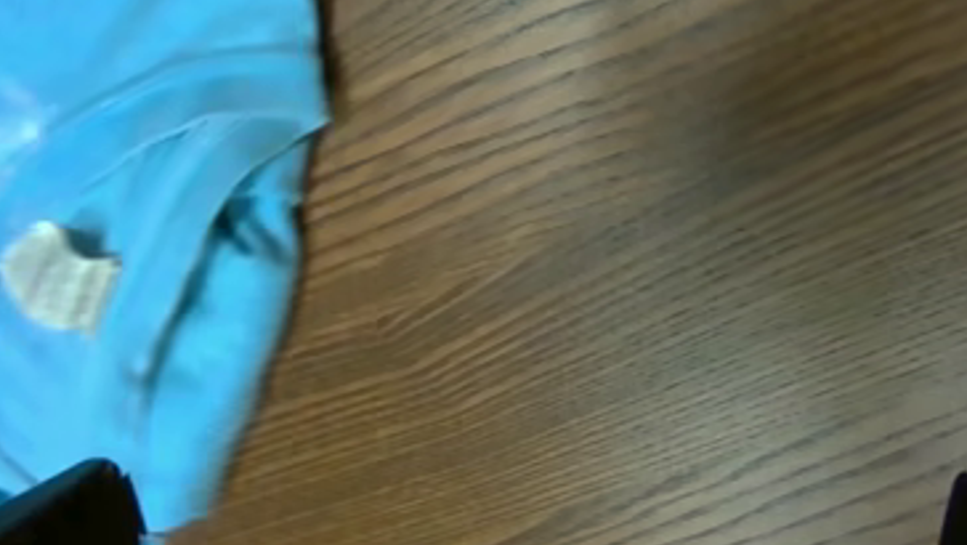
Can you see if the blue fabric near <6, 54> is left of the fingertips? Yes
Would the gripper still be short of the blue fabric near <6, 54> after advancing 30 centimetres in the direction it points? No
